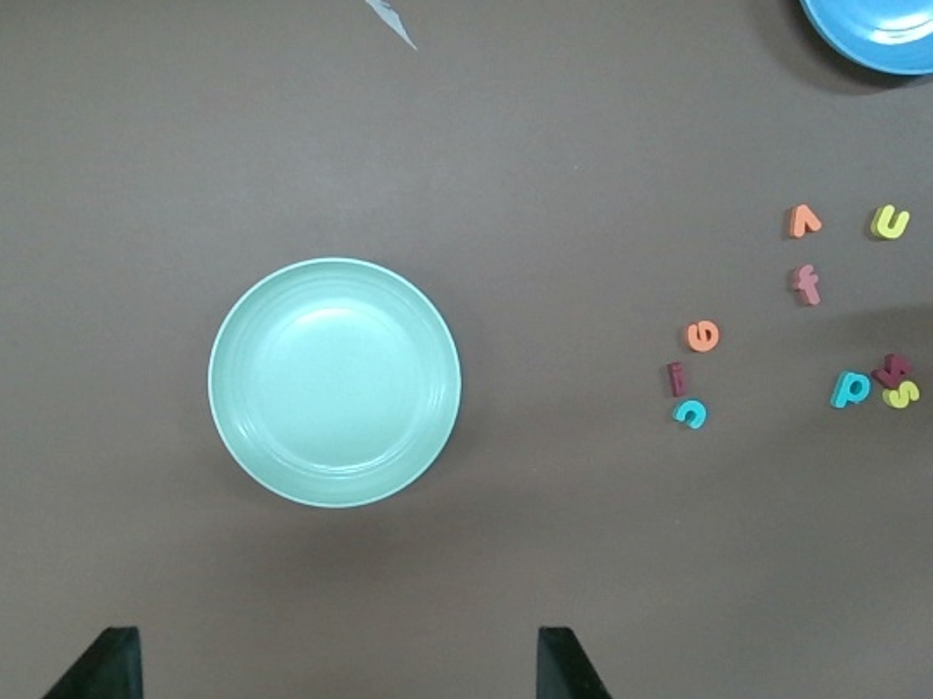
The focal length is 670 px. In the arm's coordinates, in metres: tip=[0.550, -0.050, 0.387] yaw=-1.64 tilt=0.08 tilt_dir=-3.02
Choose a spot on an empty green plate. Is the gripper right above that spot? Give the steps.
Empty green plate: pixel (333, 384)
Where the gripper would land: (364, 386)
Gap right in the image ≈ -0.024 m
Gap up in the image ≈ 0.002 m
Image right, in the arm's axes = (cos(yaw), sin(yaw)) = (cos(-1.64), sin(-1.64)) = (-0.069, -0.998)
Image up, in the arm's axes = (-sin(yaw), cos(yaw)) = (0.998, -0.069)
Move = gap right * image right + gap up * image up = -0.024 * (-0.069, -0.998) + 0.002 * (0.998, -0.069) = (0.004, 0.024) m
Goal = tip + move = (0.550, -0.050) + (0.004, 0.024) = (0.554, -0.026) m
Distance to move = sqrt(0.004^2 + 0.024^2) = 0.024 m
Lined up (within 0.02 m)? 0.024 >= 0.02, so no
